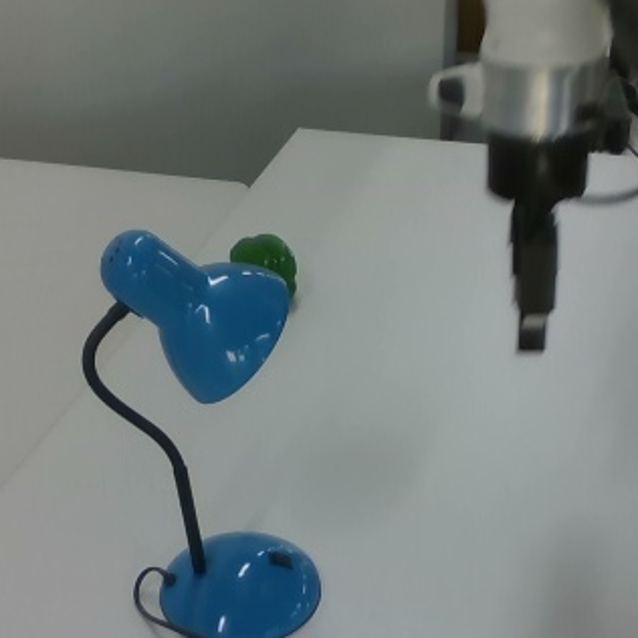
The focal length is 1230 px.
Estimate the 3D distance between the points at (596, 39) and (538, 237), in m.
0.139
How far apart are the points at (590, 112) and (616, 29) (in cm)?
10.4
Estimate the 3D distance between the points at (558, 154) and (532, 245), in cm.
6.6
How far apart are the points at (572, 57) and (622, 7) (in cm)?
9.2
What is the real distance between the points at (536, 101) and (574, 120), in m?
0.032
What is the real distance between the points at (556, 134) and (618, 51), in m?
0.102
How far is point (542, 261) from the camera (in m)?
0.886
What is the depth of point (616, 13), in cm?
74.8
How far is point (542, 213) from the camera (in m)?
0.899
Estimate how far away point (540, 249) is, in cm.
88.2
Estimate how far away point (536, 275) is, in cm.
89.1
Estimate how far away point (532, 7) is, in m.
0.815
